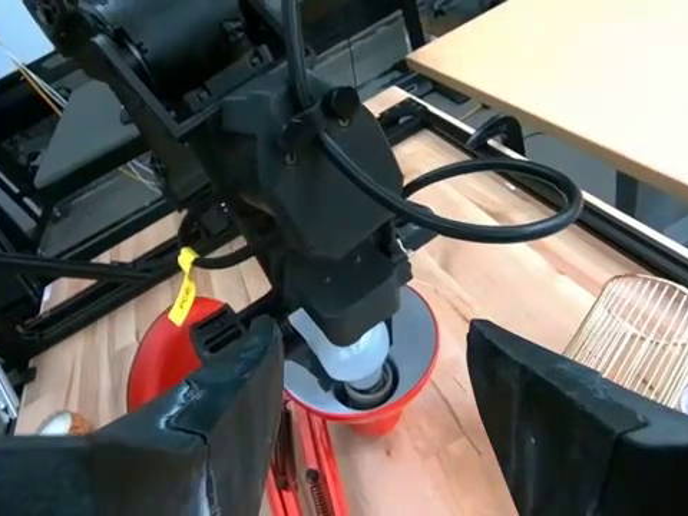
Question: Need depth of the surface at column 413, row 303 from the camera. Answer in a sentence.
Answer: I'd say 35.6 centimeters.

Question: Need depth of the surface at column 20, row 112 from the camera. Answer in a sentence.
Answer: I'd say 259.6 centimeters.

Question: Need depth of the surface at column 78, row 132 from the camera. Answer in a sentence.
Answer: I'd say 104.7 centimeters.

